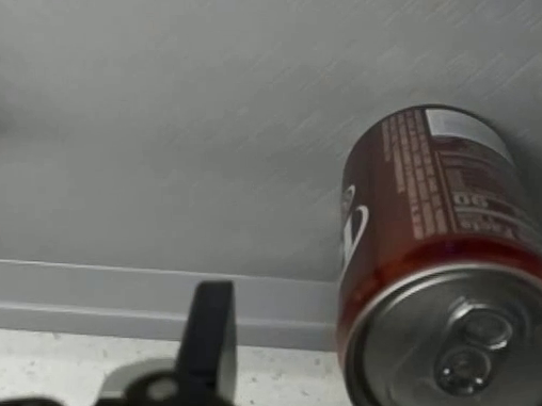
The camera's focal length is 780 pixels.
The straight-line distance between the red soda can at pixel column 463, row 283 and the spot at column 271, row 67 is 11.6 cm.
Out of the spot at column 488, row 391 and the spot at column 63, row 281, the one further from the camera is the spot at column 63, row 281.
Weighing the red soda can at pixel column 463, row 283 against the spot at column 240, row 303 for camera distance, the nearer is the red soda can at pixel column 463, row 283.
